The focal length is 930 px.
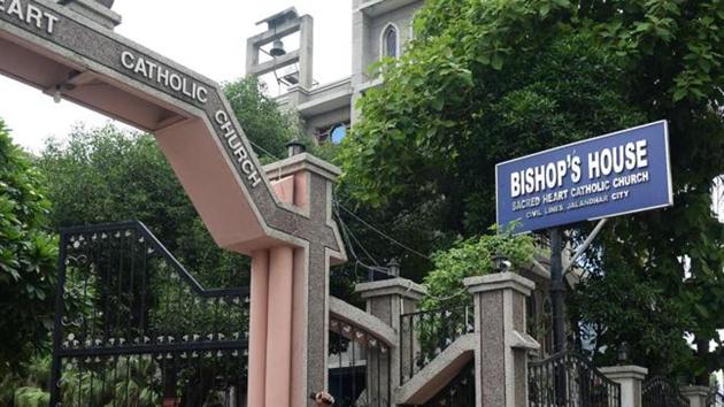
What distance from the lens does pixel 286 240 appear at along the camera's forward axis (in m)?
8.16

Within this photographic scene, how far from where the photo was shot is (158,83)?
24.2 feet

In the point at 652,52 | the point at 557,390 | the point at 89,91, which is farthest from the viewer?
the point at 652,52

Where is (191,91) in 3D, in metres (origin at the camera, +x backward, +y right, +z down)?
(-7.66, -1.41, -0.93)

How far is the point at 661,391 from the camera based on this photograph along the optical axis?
1356cm

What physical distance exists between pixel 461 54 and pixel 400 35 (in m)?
15.6

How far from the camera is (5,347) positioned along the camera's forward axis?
9.66 metres

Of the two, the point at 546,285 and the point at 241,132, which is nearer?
the point at 241,132

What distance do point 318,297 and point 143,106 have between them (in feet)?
7.53

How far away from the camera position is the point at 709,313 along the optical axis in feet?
49.7

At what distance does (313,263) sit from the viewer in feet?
27.5

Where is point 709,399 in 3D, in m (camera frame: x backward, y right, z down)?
(-16.05, 6.03, 3.40)

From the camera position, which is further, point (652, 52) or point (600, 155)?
point (652, 52)

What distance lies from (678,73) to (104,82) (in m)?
8.99

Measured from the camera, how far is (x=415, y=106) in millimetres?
13336

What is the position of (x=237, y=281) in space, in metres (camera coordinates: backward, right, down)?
(-16.61, -2.24, 1.39)

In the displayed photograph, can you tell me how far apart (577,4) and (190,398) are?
322 inches

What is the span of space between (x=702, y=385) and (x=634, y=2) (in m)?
7.44

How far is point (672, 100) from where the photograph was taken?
1305 centimetres

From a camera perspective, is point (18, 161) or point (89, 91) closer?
point (89, 91)

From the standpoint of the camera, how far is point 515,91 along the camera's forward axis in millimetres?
13398

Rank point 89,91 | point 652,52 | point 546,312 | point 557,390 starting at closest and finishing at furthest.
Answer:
point 89,91, point 557,390, point 652,52, point 546,312

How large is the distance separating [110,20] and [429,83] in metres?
6.62
